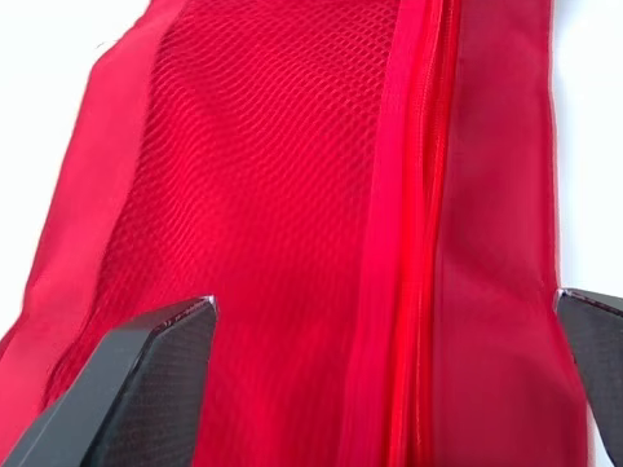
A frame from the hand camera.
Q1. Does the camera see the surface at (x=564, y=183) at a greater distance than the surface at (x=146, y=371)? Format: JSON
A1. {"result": true}

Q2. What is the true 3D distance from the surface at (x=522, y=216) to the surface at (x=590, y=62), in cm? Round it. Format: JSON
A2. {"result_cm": 7}

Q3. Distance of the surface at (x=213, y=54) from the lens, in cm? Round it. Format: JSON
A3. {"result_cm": 21}

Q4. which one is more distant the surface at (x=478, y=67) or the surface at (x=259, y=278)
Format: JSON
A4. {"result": "surface at (x=478, y=67)"}

